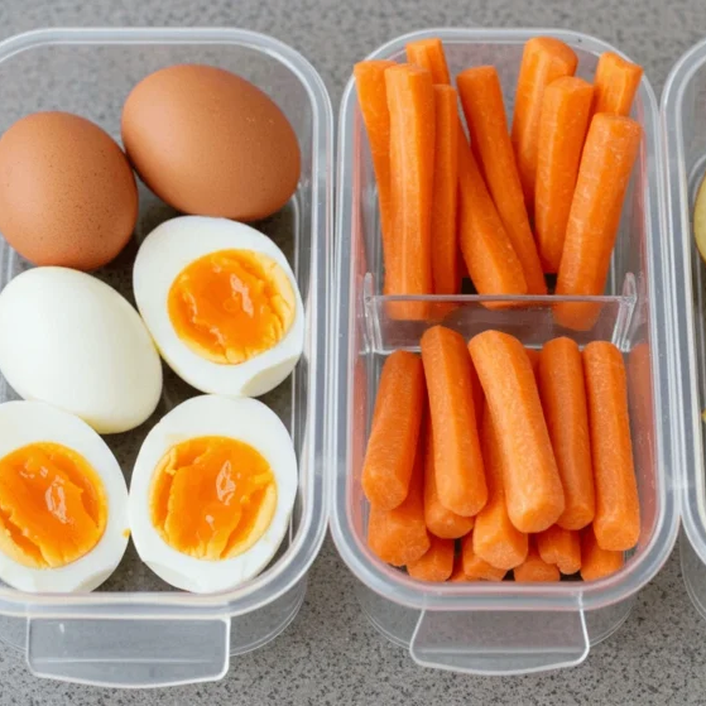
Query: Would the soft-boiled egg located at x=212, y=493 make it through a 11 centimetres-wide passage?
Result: yes
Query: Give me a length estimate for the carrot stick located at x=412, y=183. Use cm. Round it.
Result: Best guess, 7 centimetres.
